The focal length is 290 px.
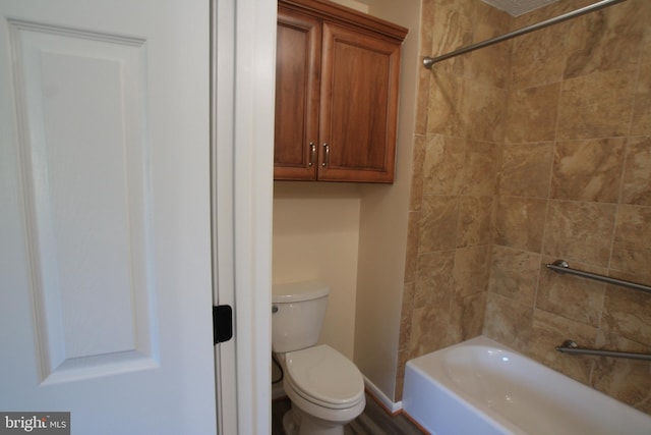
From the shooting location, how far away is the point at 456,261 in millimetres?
1810

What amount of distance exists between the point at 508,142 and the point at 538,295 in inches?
38.3

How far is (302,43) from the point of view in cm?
131

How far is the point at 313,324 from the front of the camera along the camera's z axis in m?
1.66

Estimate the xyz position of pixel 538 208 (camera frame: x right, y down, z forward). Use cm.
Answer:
(127, -5, 171)

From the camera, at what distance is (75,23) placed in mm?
507

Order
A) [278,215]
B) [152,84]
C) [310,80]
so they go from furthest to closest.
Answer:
1. [278,215]
2. [310,80]
3. [152,84]

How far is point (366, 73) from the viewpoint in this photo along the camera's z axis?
148 cm

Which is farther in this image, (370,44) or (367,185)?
(367,185)

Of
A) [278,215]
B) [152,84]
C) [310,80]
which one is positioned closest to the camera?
[152,84]

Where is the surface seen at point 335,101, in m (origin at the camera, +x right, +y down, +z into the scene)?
(0.05, -0.57, 1.41)

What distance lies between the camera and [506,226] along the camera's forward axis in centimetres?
188

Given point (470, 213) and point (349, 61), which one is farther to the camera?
point (470, 213)

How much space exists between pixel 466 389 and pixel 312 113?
1843 millimetres

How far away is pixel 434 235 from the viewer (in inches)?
66.7

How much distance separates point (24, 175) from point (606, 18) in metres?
2.31

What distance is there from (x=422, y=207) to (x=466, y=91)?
73 centimetres

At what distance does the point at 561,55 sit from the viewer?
1.58m

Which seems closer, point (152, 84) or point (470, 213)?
point (152, 84)

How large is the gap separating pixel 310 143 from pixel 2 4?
1.02m

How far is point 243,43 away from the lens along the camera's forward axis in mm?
616

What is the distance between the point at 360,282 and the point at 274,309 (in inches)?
26.5

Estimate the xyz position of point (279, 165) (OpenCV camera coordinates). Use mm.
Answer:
(-214, -240, 1327)
